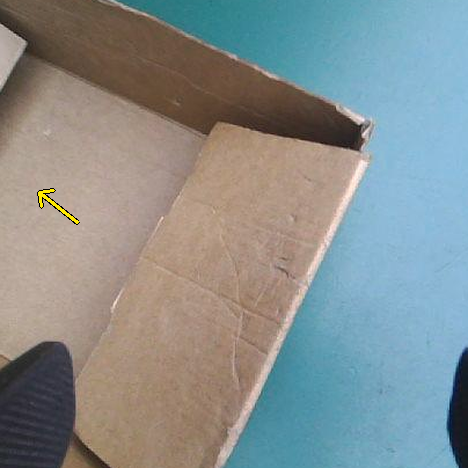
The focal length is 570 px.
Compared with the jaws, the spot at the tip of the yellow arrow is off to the left.
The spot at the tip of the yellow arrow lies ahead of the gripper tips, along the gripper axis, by 10 inches.
